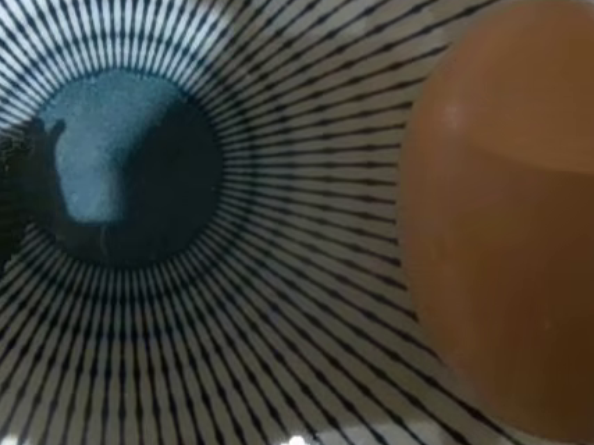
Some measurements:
Judging by eye, the egg at 564,214 is 10.7 cm from the camera.
Relative to the camera, point 105,232 sits at a depth of 14.5 cm.
The range from the camera to point 138,14 is 14.4 cm.
The depth of point 319,193 is 14.7 cm.
